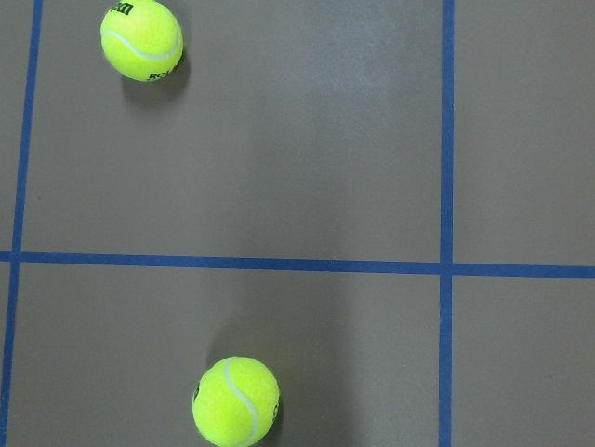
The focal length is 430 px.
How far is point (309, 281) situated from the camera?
37.6 cm

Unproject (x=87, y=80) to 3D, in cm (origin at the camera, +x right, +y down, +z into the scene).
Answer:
(-20.5, -13.8, 41.9)

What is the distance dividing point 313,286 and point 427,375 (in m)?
0.120

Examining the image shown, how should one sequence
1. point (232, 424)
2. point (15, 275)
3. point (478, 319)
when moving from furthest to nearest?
point (15, 275) > point (478, 319) > point (232, 424)

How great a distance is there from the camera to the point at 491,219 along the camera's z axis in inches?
14.15

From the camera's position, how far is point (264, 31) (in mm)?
397

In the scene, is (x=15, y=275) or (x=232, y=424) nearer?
(x=232, y=424)

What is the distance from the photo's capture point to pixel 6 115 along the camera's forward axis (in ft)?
1.405

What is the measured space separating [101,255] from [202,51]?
0.214 metres

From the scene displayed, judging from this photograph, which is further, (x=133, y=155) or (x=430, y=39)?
(x=133, y=155)

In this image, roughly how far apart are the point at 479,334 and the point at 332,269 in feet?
0.433

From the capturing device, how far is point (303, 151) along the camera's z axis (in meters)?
0.385

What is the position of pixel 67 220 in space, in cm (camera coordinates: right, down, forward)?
(-22.1, -0.2, 41.1)

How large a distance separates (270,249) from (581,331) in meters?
0.264

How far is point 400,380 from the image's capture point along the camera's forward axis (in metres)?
0.360

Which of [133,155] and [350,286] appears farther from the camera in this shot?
[133,155]

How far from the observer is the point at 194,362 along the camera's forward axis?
0.385 m

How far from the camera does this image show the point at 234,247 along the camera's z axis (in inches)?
15.23

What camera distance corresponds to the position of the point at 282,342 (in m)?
0.376

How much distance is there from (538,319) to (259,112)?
29.6 cm

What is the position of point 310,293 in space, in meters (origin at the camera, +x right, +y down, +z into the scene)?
(0.012, 0.063, 0.375)

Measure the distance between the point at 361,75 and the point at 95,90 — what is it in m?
0.256

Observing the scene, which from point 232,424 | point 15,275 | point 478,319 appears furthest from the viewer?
point 15,275
